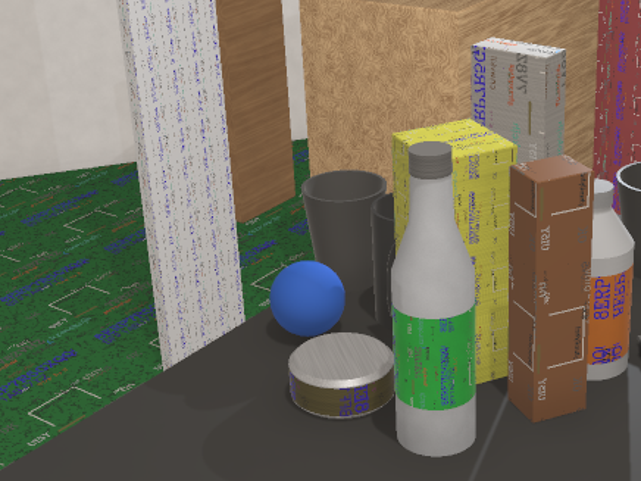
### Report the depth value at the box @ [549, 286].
Depth: 88.6 centimeters.

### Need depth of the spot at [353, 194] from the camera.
117.5 centimeters or so.

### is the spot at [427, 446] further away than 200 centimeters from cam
no

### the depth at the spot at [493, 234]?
Approximately 93.7 centimeters.

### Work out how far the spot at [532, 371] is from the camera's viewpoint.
Looks like 91.2 centimeters.

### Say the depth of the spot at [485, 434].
Looks like 92.0 centimeters.

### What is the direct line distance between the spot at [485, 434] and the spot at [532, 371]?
approx 6.0 centimeters

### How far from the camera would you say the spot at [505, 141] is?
It's 92.2 centimeters away.

